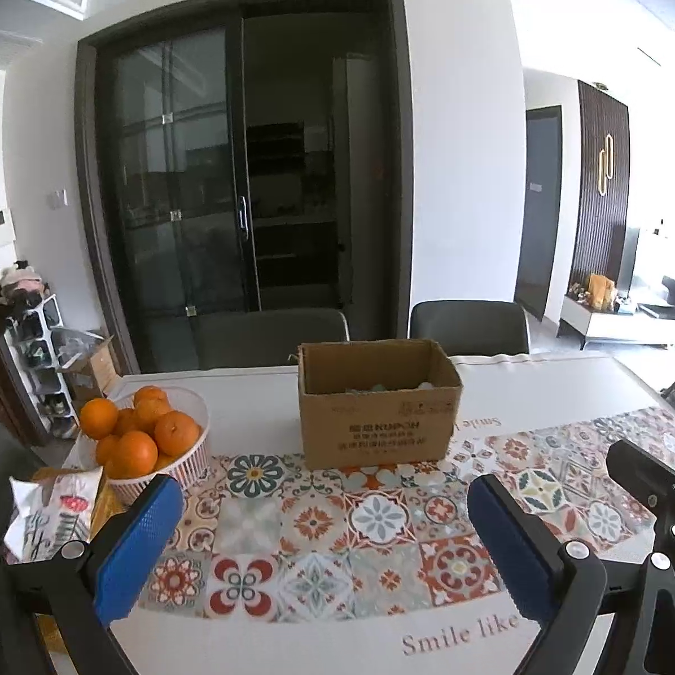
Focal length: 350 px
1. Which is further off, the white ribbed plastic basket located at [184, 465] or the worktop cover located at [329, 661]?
The white ribbed plastic basket.
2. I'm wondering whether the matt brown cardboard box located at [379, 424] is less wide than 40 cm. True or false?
True.
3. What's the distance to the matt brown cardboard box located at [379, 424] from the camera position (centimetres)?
49.1 cm.
